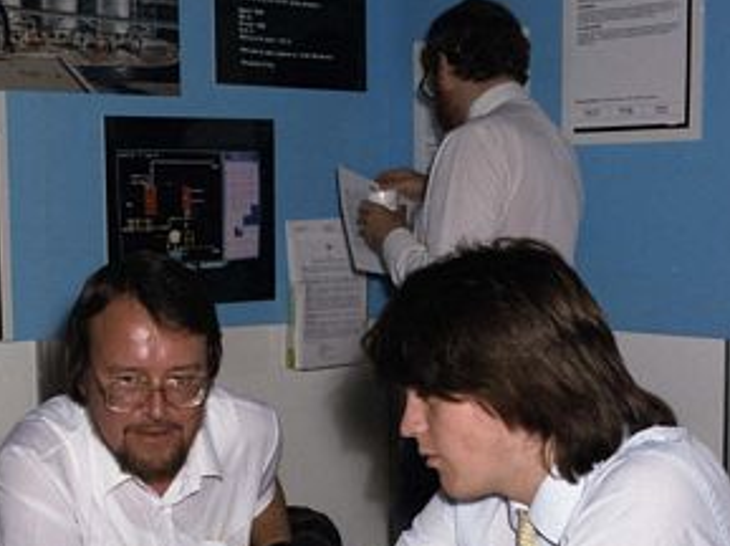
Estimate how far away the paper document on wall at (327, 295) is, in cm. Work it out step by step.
Edge pixels: (328, 218), (330, 369)
True size ≈ 37.1 cm
Apparent size = √((330 − 328)² + (369 − 218)²) = 151 px
Focal length ≈ 1480 px
Depth = focal length × true size ÷ apparent size = 1480 × 37.1 ÷ 151 = 363.6 cm
